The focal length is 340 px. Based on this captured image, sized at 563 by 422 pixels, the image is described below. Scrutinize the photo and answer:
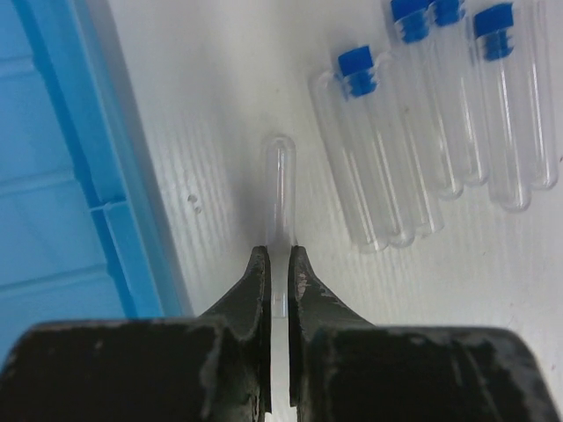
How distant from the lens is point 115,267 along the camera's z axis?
0.472ft

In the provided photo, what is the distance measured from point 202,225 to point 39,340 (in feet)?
0.378

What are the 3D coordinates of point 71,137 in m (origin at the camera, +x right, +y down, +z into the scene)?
(-0.084, -0.028, 0.132)

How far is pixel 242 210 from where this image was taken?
0.148 meters

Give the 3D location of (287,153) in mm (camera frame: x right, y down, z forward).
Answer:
(0, -24, 144)

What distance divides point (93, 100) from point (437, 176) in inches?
5.67

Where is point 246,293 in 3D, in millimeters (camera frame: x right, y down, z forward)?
(-11, 23, 94)

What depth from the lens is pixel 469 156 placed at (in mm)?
149

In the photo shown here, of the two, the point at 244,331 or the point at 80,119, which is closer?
the point at 244,331

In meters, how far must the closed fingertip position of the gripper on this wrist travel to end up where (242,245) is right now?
0.018

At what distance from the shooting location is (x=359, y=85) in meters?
0.134

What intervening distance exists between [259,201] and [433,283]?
9.0 cm

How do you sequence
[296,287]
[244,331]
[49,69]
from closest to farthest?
[244,331]
[296,287]
[49,69]

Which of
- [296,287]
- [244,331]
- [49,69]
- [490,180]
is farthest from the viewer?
[490,180]

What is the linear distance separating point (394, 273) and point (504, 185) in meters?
0.063

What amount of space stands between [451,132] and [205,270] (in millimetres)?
122

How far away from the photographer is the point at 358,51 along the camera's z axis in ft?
0.424

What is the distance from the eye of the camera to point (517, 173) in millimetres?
152

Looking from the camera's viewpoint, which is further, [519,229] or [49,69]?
[519,229]

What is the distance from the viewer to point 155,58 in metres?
0.133

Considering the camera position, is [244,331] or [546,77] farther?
[546,77]

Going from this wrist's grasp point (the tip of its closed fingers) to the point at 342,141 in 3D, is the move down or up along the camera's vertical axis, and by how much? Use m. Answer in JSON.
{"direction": "up", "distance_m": 0.048}

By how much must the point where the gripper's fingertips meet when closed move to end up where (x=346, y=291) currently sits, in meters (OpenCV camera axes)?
(0.030, 0.018, 0.009)

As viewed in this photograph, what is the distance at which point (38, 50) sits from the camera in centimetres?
12.5

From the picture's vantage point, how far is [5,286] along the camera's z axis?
0.459ft

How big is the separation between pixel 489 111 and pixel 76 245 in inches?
7.16

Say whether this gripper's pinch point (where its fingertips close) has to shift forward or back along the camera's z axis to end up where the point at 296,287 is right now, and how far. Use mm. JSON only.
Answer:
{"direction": "back", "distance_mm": 51}
